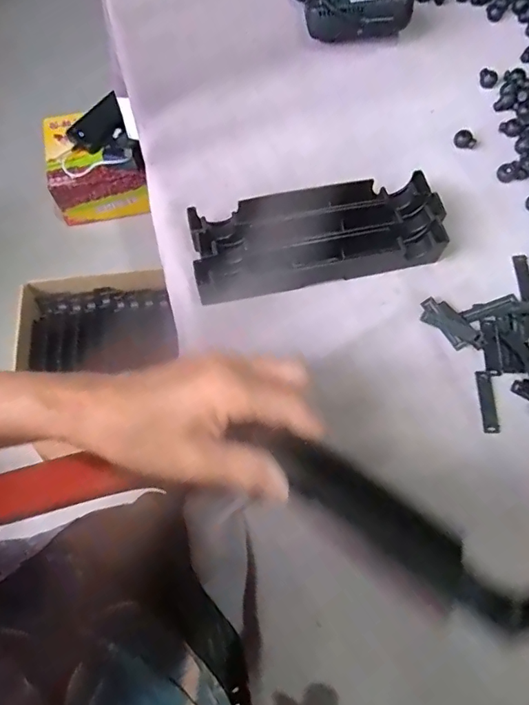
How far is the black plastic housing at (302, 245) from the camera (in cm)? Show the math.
Endpoints: (195, 260), (444, 220)
Real size ≈ 20.5 cm
Size in the image = √((444 − 195)² + (260 − 220)²) = 252 px
Focal length ≈ 470 px
Depth = focal length × real size / size in the image = 470 × 20.5 / 252 = 38.2 cm
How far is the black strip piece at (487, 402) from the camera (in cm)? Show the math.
Endpoints: (483, 371), (491, 433)
Real size ≈ 4.5 cm
Size in the image = √((491 − 483)² + (433 − 371)²) = 63 px
Depth = focal length × real size / size in the image = 470 × 4.5 / 63 = 33.6 cm
